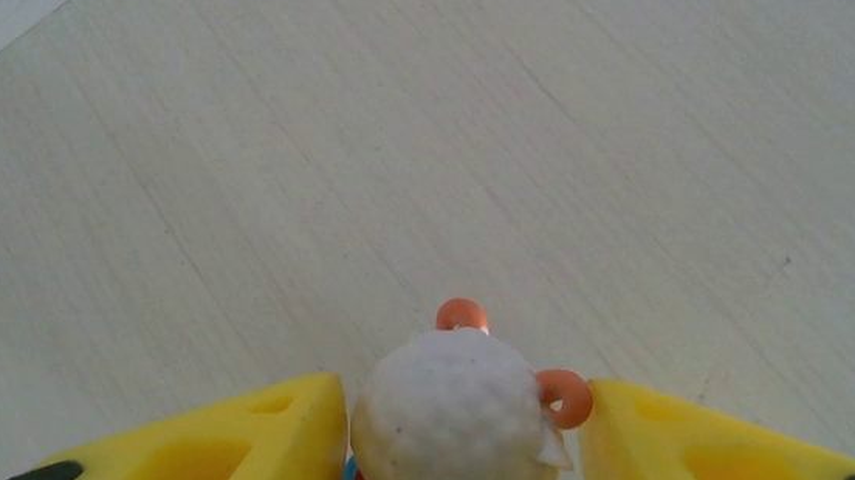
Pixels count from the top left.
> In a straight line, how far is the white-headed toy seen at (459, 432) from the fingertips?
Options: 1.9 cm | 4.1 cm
1.9 cm
